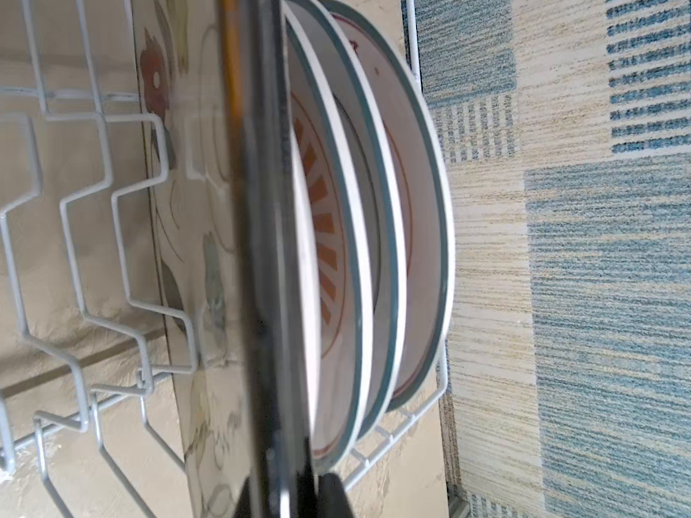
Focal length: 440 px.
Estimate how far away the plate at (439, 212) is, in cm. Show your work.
Real size ~ 13.0 cm
Edges: (373, 26), (431, 369)
Size in the image = sqrt((431 - 373)**2 + (369 - 26)**2) = 348 px
Distance = focal length * real size / size in the image = 440 * 13.0 / 348 = 16.4 cm
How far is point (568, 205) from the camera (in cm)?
48.7
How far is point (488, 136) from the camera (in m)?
0.531
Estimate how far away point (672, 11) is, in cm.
40.4
